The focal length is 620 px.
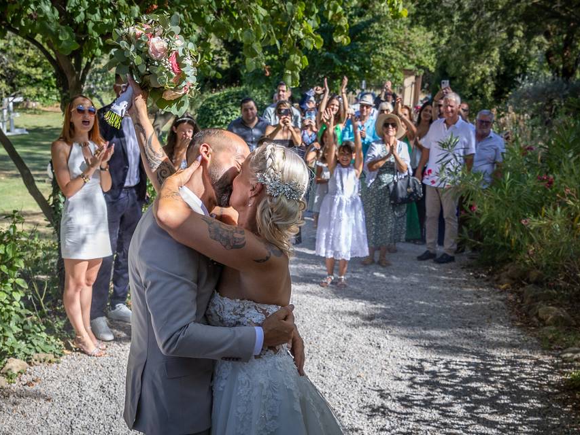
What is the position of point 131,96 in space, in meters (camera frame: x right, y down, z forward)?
(-0.74, -0.57, 2.92)

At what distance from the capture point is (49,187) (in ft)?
42.0

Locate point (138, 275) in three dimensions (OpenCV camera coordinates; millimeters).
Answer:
(-565, 217, 2317)

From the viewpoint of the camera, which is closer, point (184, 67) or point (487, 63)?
point (184, 67)

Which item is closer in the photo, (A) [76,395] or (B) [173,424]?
(B) [173,424]

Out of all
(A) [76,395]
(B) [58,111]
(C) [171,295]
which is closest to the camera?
(C) [171,295]

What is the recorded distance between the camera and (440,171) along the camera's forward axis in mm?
7489

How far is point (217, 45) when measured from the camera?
55.0ft

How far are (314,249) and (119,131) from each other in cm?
423

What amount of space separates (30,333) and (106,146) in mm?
1603

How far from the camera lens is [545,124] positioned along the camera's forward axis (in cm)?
1244

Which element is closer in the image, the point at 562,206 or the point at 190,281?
the point at 190,281

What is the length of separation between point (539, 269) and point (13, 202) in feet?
28.9

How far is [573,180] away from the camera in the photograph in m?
5.86

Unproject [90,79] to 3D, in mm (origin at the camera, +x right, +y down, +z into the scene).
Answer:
(-5259, -3640, 16329)

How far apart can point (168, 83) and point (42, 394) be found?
2791mm

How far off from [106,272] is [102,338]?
1.89 feet

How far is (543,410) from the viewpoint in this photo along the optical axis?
4414mm

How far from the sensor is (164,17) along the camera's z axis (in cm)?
282

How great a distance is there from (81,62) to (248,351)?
4.17 metres

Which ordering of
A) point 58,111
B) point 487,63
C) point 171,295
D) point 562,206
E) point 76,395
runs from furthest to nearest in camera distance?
point 58,111 → point 487,63 → point 562,206 → point 76,395 → point 171,295

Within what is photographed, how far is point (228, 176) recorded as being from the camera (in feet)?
7.85

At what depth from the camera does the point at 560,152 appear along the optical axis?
21.6 feet
